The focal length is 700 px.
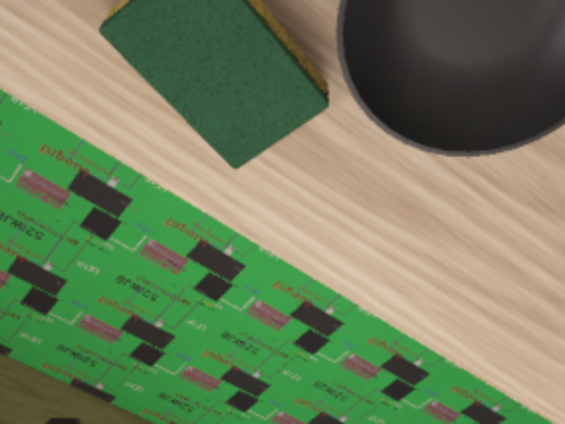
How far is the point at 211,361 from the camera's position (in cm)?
145.8

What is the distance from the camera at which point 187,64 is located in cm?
34.4

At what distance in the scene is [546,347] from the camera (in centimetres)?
49.0

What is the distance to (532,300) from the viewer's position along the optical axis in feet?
1.520

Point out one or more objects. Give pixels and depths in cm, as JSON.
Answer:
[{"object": "sponge", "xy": [217, 54], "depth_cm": 34.0}, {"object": "bowl", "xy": [488, 10], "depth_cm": 34.4}]

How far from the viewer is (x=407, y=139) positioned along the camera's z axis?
357 mm

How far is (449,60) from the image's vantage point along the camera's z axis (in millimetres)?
360

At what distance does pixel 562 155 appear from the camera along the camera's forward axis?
39.6 cm

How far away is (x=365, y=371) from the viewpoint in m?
1.466
